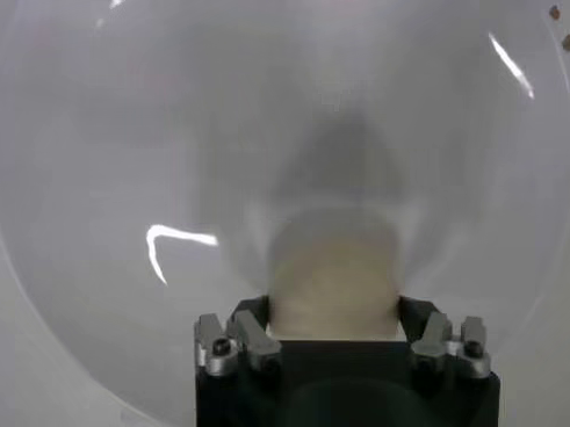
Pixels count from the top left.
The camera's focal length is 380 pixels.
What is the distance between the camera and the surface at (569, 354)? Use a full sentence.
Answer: The distance from the camera to the surface at (569, 354) is 25.6 centimeters.
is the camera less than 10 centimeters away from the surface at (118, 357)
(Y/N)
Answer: N
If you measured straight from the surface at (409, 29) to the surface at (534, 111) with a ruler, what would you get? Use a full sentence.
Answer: A straight line from the surface at (409, 29) to the surface at (534, 111) would be 9.5 centimeters long.
